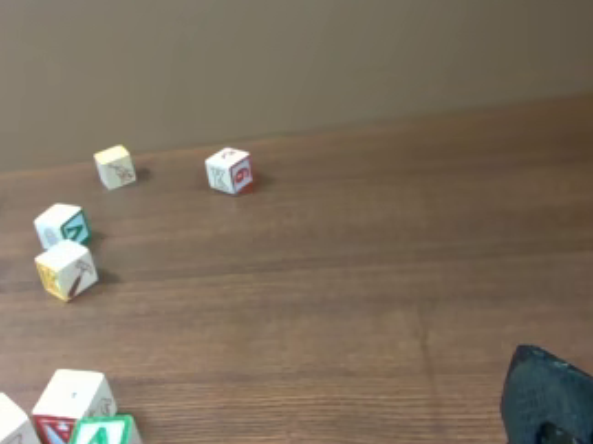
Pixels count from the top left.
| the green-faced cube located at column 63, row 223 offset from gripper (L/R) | Left 12.8cm |
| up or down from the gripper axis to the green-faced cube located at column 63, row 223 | Down |
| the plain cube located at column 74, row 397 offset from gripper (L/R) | Left 7.6cm |
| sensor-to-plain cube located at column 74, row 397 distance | 30.8cm |
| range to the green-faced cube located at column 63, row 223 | 48.2cm |
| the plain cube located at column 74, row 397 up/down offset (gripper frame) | Down 17.1cm |
